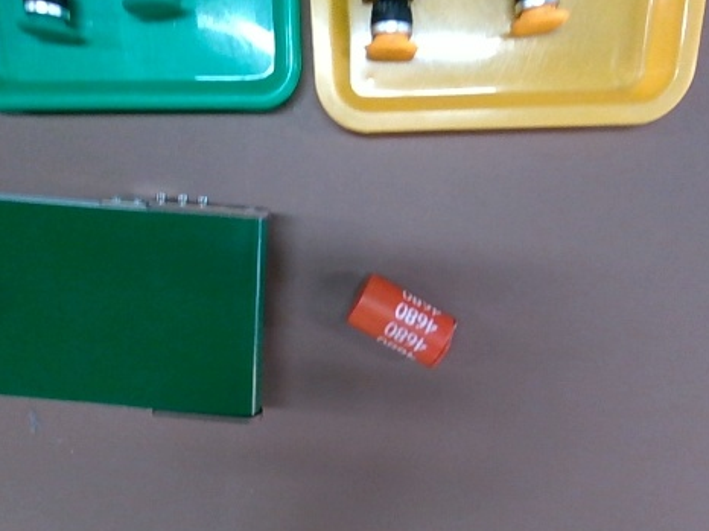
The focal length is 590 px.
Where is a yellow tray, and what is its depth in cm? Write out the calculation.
Position in the image: (618, 66)
Endpoints: (314, 53), (696, 53)
Size in pixels = 696 − 314 = 382 px
Physical size ≈ 26.4 cm
Distance from the camera = focal length × physical size / size in pixels = 590 × 26.4 / 382 = 40.8 cm
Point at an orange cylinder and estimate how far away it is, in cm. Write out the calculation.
Position in the image: (388, 312)
Endpoints: (357, 295), (448, 348)
Size in pixels = √((448 − 357)² + (348 − 295)²) = 105 px
Physical size ≈ 8.2 cm
Distance from the camera = focal length × physical size / size in pixels = 590 × 8.2 / 105 = 46.1 cm
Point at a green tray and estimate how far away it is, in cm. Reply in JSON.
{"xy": [225, 57], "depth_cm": 43.2}
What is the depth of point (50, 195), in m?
0.467
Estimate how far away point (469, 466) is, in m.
0.540
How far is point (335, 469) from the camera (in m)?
0.543
